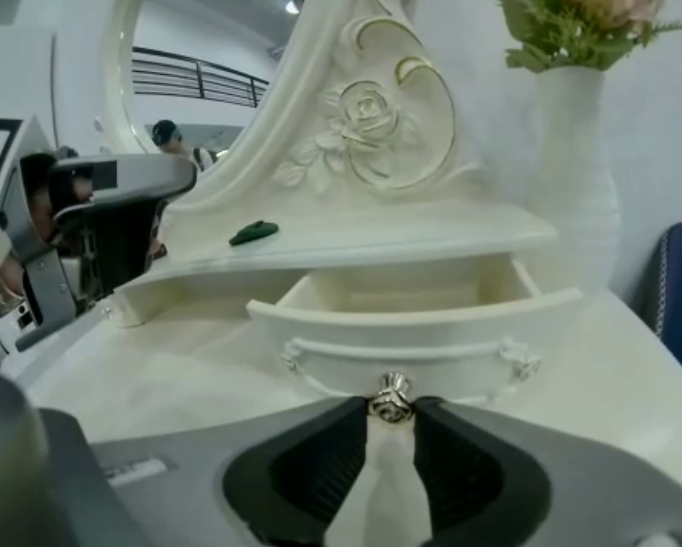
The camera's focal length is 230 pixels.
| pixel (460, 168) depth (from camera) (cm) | 20.2 |
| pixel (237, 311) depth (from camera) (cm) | 31.0 |
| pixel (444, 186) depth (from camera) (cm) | 21.7 |
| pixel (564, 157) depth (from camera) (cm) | 11.9 |
